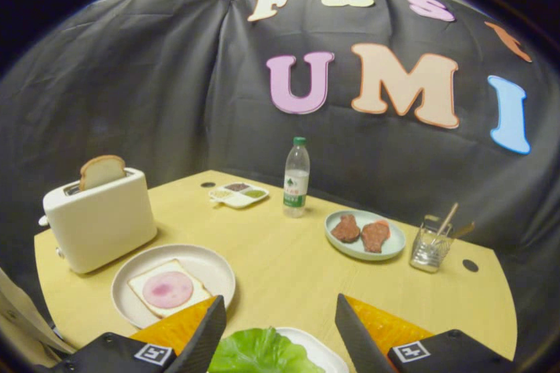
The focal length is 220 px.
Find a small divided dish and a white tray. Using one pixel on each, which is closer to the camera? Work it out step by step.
Small divided dish: pixel (238, 195), depth ≈ 66.0 cm
White tray: pixel (330, 367), depth ≈ 21.4 cm
Compare the depths: 21.4 < 66.0
Closer to the camera: white tray
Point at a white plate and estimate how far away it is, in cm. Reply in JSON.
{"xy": [213, 267], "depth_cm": 36.8}
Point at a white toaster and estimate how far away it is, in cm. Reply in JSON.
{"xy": [99, 224], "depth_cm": 28.3}
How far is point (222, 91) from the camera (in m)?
0.868
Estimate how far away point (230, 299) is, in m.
0.290
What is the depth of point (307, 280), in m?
0.386
